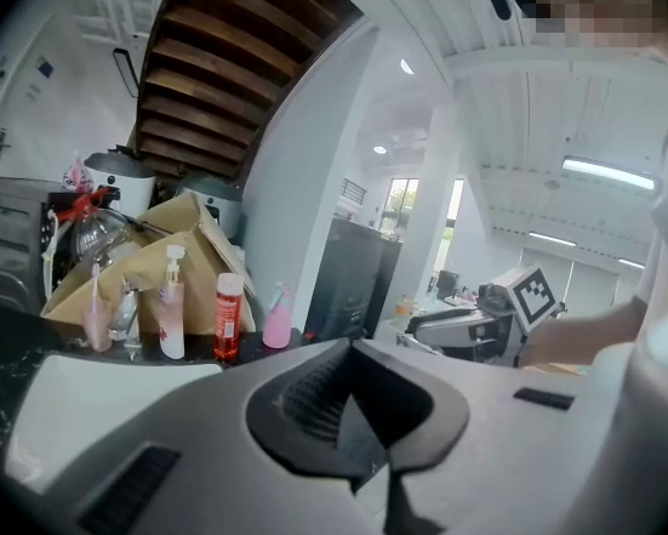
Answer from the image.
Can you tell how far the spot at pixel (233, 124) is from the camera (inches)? I'd estimate 58.0 in.
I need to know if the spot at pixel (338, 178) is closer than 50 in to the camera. Yes.
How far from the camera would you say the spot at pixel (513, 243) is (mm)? The camera is 3974 mm from the spot at pixel (513, 243).
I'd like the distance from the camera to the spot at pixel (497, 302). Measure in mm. 183 mm from the camera.
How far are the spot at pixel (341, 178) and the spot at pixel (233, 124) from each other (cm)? My estimate is 163.3 cm.
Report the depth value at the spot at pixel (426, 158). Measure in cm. Around 131.8 cm.
